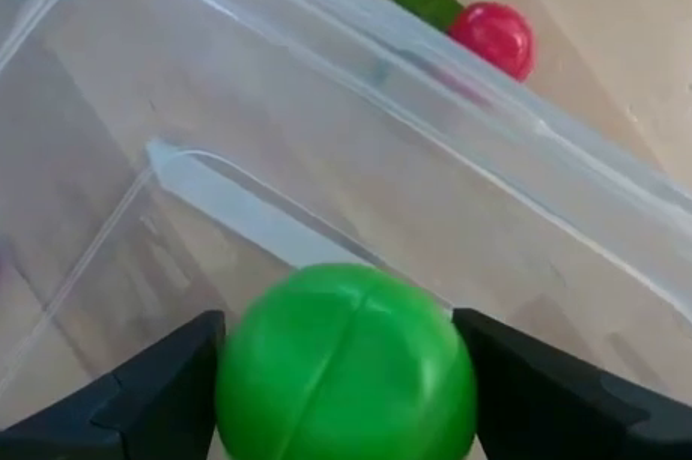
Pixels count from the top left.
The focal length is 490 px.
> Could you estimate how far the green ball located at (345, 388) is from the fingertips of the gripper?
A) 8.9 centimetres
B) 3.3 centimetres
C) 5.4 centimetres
B)
